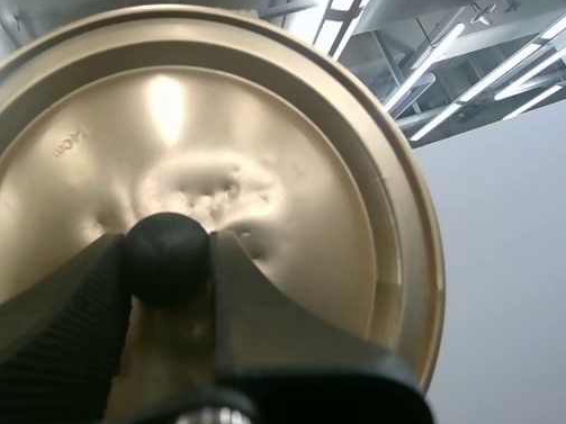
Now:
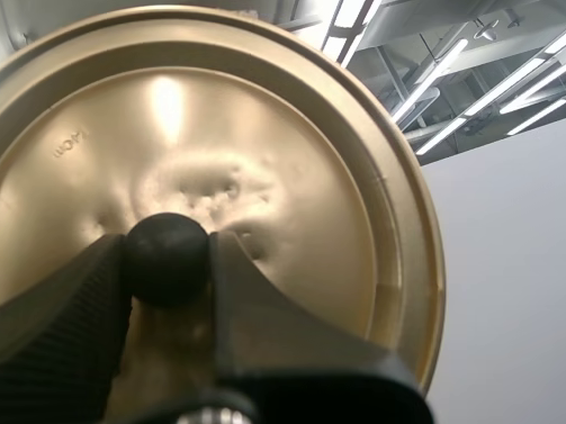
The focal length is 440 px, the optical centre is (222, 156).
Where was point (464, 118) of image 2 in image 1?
[459, 104]
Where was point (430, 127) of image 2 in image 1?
[425, 113]
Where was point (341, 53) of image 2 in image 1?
[337, 37]
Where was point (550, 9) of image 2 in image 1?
out of view
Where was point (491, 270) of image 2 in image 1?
[492, 252]
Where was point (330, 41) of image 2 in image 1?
[326, 24]
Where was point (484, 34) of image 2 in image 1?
[481, 18]
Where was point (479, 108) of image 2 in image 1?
[474, 94]
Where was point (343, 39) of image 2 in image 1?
[339, 23]
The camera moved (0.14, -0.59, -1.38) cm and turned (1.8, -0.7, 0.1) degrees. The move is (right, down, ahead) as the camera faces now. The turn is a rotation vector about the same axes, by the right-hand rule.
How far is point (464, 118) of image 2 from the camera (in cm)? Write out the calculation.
In image 1: (459, 104)
Lens distortion: small
Without the rotation = (459, 104) rotated by (-1.8, 0.7, -0.1) degrees = (465, 117)
Disparity in x = 465 - 464 = 1 px, too small to triangulate
Depth by eye: about 377.4 cm
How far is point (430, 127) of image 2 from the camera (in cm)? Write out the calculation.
In image 1: (425, 113)
Lens distortion: small
Without the rotation = (425, 113) rotated by (-1.8, 0.7, -0.1) degrees = (431, 126)
Disparity in x = 431 - 430 = 1 px, too small to triangulate
Depth by eye: about 389.4 cm
